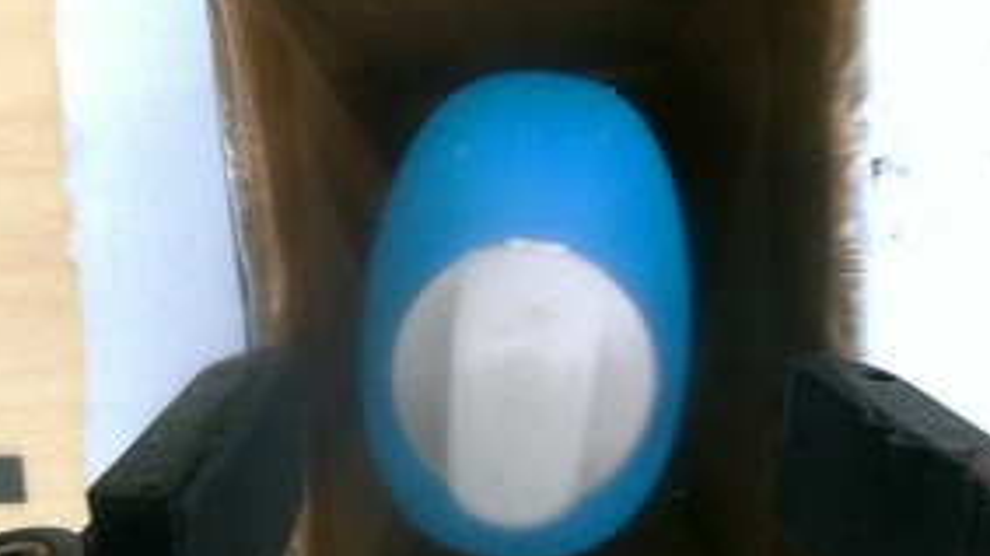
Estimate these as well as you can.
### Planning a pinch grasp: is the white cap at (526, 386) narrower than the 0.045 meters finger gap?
yes

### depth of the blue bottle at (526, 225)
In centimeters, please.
I'd estimate 11.1 centimeters.

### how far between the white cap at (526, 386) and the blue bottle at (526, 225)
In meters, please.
Best guess: 0.029 meters.

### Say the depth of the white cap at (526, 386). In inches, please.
About 3.6 inches from the camera.

